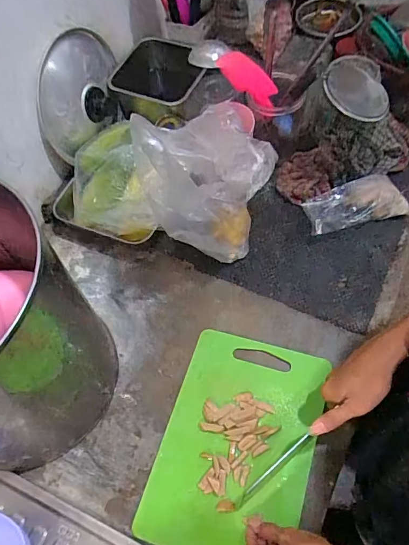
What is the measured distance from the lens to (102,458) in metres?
0.547

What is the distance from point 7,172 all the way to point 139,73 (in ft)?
1.109

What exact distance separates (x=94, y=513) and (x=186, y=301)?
12.90 inches

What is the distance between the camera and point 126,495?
522mm

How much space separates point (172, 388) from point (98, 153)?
1.347 ft

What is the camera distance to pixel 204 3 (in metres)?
0.773

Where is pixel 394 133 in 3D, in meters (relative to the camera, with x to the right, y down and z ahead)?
(0.325, -0.235, 0.716)

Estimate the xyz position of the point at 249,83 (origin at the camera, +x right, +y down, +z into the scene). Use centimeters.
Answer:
(7.2, -29.0, 67.0)

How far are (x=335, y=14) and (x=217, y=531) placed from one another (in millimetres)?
909

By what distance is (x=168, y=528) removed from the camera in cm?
49.1

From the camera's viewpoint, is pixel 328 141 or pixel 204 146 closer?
pixel 204 146

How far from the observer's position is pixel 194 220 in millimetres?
612

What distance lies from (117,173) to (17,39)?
0.216 metres

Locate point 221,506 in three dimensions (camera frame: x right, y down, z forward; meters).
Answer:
(0.022, 0.303, 0.499)

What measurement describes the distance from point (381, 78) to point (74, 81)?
1.648ft

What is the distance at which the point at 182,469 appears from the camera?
52.3 cm

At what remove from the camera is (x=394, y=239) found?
67.7 cm

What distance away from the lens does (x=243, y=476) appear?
1.688 ft

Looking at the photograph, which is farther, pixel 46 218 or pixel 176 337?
pixel 46 218

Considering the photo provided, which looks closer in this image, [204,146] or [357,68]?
[204,146]

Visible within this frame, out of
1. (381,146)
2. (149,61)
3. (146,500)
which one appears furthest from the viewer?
(149,61)

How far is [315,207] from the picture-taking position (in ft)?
2.317

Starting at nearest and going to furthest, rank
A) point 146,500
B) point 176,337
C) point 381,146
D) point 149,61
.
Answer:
point 146,500, point 176,337, point 381,146, point 149,61
